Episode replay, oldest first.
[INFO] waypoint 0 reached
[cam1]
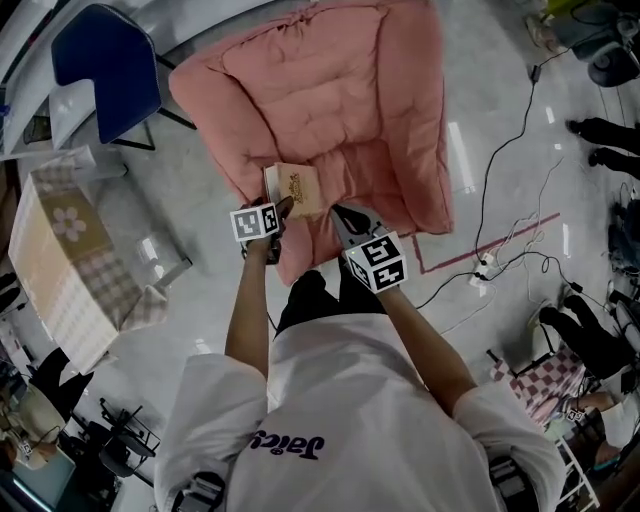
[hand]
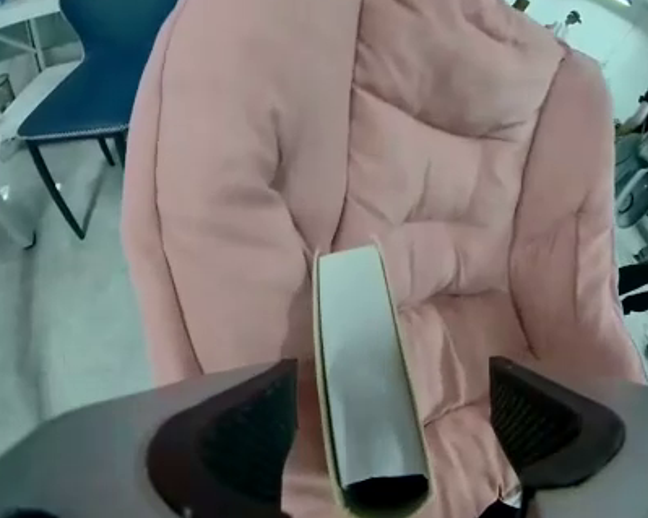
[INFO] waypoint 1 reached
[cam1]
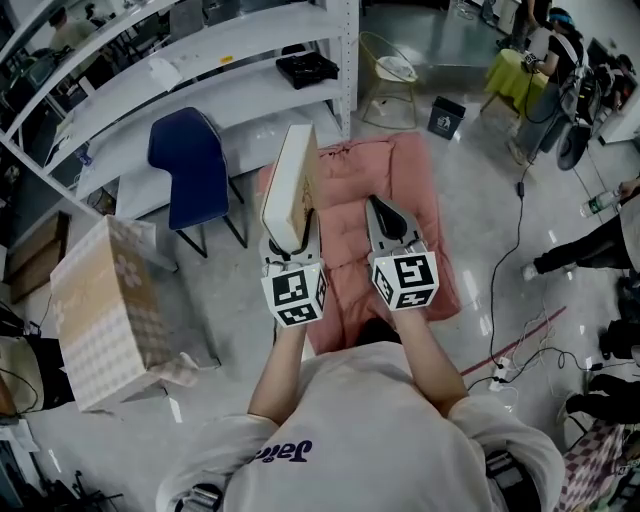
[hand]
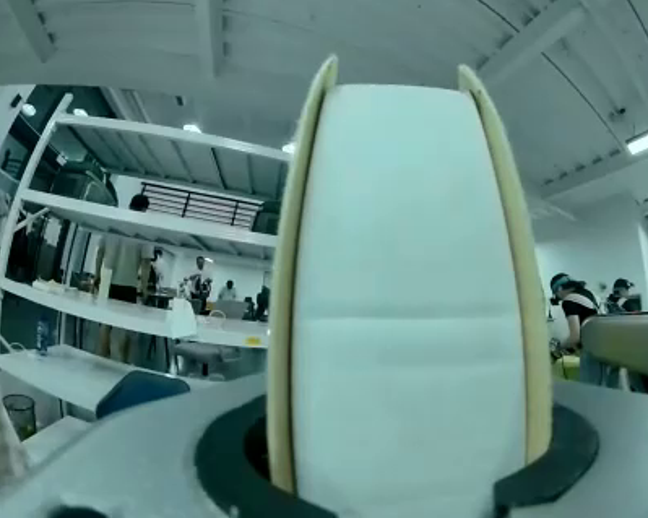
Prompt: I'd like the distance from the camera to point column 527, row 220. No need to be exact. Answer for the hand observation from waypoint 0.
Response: 13 inches

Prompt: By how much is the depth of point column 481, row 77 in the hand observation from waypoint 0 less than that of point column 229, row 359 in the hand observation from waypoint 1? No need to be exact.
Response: 77 inches

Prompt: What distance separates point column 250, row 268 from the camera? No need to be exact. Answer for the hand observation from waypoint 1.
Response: 211 inches

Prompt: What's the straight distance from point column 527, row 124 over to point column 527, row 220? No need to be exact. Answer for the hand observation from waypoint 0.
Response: 7 inches

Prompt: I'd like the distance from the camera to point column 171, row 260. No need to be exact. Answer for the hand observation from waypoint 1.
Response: 178 inches

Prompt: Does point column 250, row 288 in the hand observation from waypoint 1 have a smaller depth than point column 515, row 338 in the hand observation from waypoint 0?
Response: no

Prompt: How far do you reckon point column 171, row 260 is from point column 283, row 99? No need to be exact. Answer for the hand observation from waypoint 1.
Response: 153 inches

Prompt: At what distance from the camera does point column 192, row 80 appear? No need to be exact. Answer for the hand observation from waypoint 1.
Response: 66 inches

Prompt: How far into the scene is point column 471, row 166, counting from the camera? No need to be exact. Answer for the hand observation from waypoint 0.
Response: 12 inches

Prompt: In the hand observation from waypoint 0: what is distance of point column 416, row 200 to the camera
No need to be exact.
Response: 12 inches

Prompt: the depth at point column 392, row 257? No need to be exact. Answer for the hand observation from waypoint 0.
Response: 12 inches

